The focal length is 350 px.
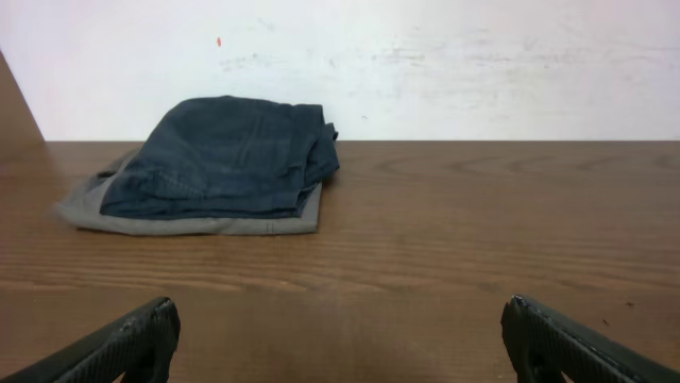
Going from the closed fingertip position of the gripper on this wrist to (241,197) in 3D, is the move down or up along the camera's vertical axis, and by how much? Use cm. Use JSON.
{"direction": "up", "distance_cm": 2.8}

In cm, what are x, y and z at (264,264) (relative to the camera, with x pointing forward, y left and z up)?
(35.4, 8.0, -7.4)

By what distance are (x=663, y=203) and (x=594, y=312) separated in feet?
0.838

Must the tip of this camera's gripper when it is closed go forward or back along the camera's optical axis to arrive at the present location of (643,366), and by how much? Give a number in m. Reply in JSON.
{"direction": "back", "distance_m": 0.038}

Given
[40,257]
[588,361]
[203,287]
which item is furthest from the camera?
[40,257]

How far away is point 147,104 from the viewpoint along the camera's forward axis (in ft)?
1.938

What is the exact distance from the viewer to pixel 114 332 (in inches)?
2.80

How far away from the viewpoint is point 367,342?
0.907 ft

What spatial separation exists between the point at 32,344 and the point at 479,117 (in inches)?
24.68

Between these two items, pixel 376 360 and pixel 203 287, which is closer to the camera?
pixel 376 360

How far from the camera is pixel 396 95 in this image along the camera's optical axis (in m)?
0.568

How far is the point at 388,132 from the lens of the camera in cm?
60.2

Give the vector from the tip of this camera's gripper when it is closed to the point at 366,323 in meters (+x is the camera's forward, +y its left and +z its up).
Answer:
(0.196, -0.021, -0.077)

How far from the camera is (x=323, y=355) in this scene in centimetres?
26.6

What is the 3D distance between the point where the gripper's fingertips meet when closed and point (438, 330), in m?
0.221

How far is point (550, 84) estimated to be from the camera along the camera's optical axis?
1.824 ft

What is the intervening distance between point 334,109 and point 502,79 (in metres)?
0.276

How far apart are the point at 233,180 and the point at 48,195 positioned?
277 millimetres

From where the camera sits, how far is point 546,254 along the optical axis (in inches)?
14.18

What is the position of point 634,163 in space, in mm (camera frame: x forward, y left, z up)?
(534, -458, 45)

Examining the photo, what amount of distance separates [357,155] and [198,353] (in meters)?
0.371

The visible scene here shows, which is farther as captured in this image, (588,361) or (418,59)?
(418,59)

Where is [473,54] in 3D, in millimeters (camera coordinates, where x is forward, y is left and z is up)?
(533, -203, 213)

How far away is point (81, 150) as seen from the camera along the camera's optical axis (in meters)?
0.600

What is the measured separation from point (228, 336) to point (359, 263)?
14.0cm

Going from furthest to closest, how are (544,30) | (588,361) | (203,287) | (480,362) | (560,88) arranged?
(560,88)
(544,30)
(203,287)
(480,362)
(588,361)
